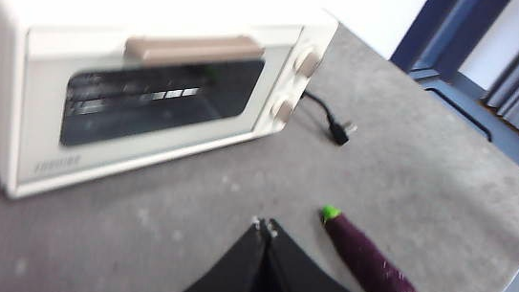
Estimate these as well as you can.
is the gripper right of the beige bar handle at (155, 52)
yes
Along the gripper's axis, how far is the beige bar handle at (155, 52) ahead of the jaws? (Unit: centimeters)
24.8
